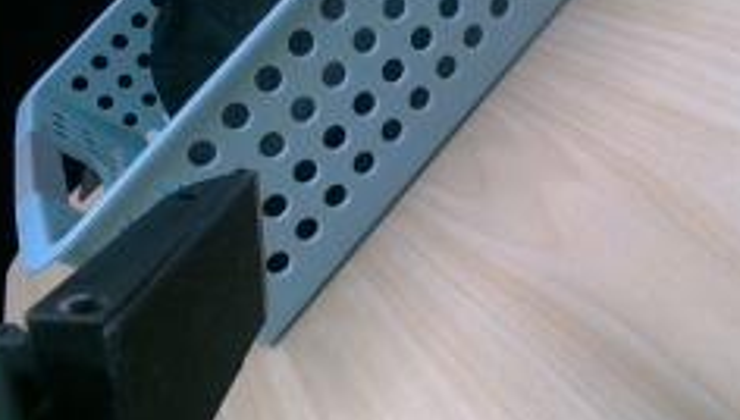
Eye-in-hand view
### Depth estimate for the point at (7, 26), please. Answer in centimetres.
99.1 cm

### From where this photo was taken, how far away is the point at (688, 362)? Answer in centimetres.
14.9 cm

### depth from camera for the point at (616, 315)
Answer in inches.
6.6 in

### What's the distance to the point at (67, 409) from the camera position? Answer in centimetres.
7.0 cm

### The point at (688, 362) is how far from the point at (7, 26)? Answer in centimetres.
105.4 cm

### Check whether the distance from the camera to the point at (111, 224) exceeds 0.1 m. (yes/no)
yes

